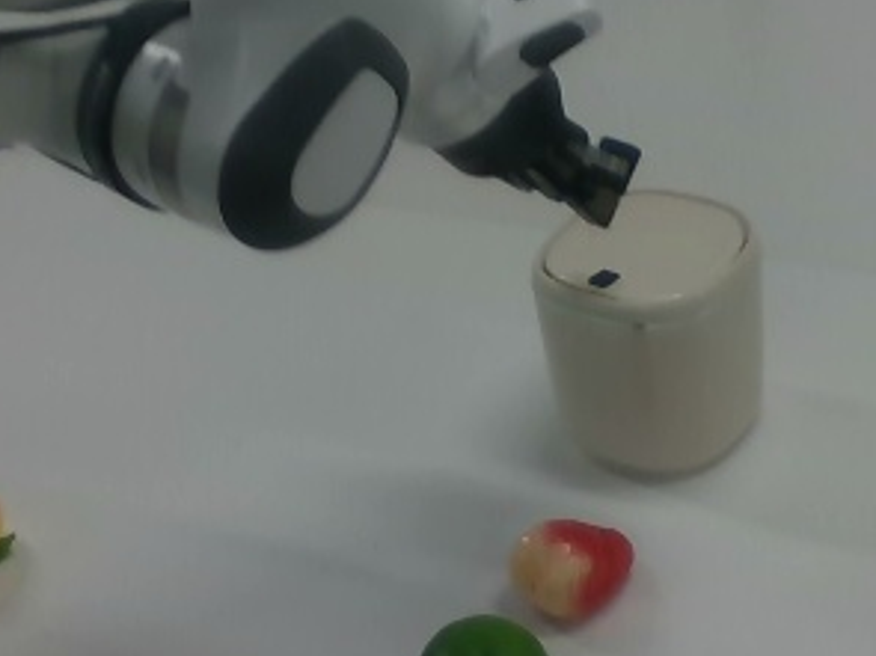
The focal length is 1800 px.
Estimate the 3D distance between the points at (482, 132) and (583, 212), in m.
0.149
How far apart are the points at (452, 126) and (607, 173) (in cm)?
11.6
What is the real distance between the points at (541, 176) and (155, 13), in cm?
23.5
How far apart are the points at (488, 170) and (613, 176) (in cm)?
6.9
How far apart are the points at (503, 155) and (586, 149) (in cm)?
5.5
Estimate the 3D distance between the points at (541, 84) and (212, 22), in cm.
20.7
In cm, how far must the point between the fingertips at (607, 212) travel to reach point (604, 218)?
1.4
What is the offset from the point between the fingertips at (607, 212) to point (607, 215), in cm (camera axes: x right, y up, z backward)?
-0.1, -0.3, 2.1
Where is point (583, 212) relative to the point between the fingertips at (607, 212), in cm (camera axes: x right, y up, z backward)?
-1.5, -0.1, 2.3
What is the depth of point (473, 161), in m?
0.928
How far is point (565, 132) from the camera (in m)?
0.944
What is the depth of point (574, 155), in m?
0.950
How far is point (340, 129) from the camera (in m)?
0.789
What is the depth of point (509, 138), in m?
0.915
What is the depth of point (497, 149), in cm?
91.9
